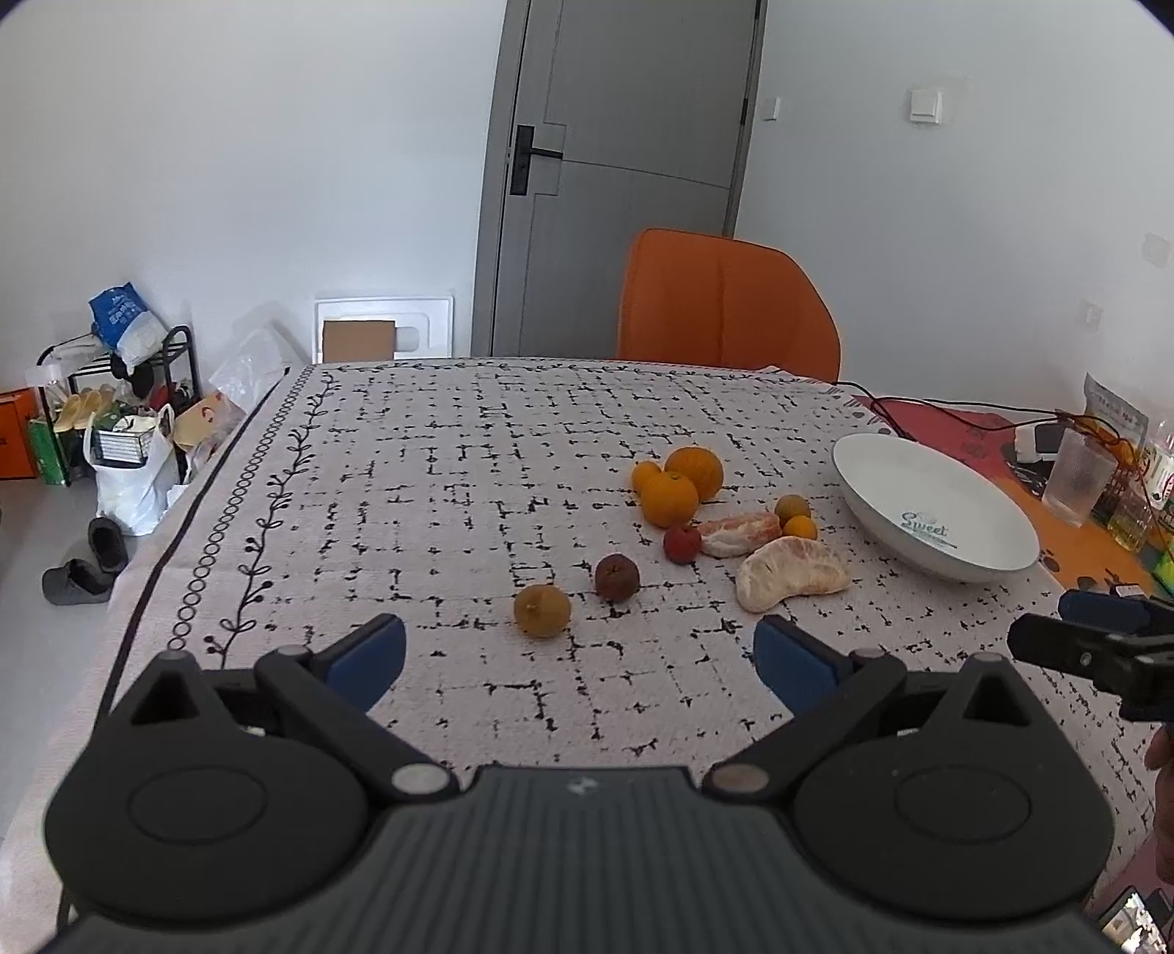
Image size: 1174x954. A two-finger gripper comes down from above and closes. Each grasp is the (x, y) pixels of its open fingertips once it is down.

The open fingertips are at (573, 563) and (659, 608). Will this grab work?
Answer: Yes

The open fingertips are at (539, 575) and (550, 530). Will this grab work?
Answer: No

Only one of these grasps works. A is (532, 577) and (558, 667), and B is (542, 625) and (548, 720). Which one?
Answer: A

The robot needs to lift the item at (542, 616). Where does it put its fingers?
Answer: [[470, 614], [610, 616]]

